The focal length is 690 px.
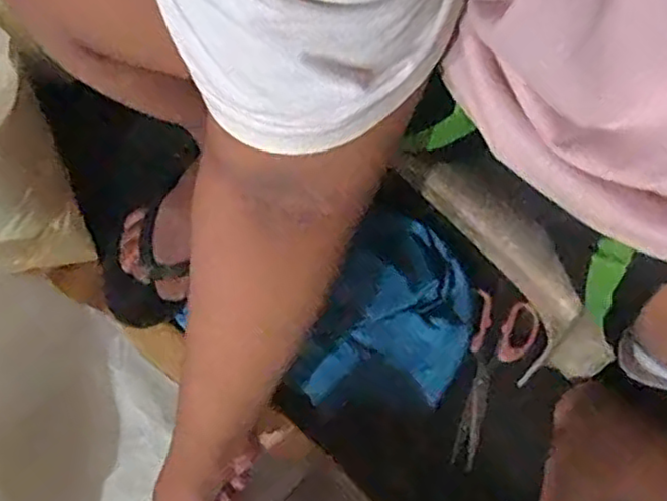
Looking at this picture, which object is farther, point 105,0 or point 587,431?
point 587,431

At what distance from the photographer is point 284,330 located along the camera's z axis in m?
0.482

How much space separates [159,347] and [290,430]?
0.537 ft

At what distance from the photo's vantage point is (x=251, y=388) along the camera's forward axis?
508 millimetres

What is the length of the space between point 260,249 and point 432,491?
386 mm

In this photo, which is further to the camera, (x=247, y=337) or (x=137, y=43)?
(x=247, y=337)

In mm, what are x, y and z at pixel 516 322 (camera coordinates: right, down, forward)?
(196, 77, 738)

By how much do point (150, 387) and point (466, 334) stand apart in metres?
0.334

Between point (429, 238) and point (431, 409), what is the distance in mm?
183

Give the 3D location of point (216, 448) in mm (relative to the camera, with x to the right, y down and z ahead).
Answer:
(-90, 153, 532)

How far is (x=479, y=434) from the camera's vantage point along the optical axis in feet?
2.365

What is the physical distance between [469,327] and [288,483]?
0.245 meters

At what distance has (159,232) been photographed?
0.696 metres

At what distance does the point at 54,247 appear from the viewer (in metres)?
0.732

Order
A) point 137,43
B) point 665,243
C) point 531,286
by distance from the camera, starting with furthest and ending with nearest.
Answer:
1. point 531,286
2. point 137,43
3. point 665,243

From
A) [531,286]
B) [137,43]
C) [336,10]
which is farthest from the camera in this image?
[531,286]

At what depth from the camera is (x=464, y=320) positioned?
28.78 inches

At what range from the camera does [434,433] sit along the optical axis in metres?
0.720

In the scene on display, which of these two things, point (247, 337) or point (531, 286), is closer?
point (247, 337)

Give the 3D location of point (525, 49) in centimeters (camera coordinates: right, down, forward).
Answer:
(7.4, -7.7, 26.4)

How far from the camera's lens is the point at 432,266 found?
2.466 ft

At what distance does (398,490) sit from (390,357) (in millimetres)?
134

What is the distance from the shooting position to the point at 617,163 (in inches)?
12.00
